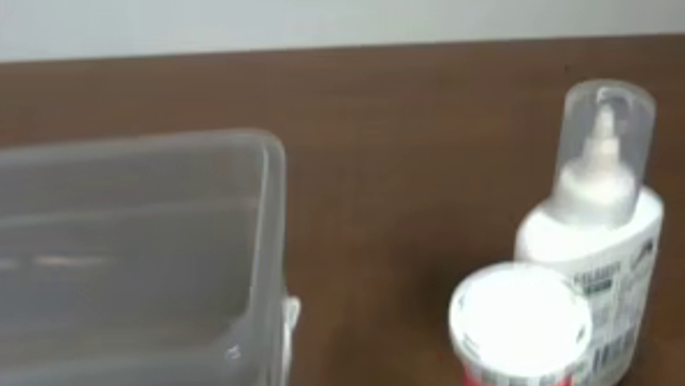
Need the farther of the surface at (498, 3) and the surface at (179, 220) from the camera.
I think the surface at (498, 3).
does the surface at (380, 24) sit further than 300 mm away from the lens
Yes.
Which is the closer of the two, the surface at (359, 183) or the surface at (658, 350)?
The surface at (658, 350).
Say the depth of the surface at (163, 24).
Its depth is about 633 mm.
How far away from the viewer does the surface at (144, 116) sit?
I'd estimate 560 mm.
